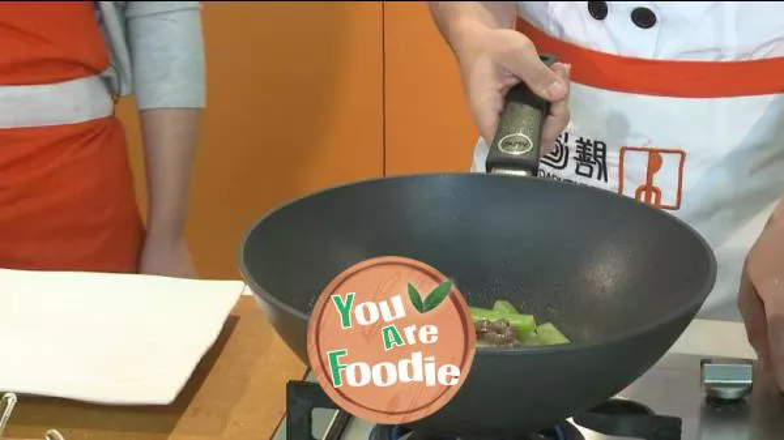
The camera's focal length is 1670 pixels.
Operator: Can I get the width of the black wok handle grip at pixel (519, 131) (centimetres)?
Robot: 3 cm
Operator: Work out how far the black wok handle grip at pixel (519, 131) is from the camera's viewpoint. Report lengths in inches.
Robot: 52 in
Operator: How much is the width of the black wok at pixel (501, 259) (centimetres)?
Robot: 33 cm
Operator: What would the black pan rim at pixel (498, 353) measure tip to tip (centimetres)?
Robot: 29 cm
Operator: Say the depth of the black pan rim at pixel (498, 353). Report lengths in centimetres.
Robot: 97 cm
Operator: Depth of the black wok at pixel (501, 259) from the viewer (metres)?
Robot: 1.26 m
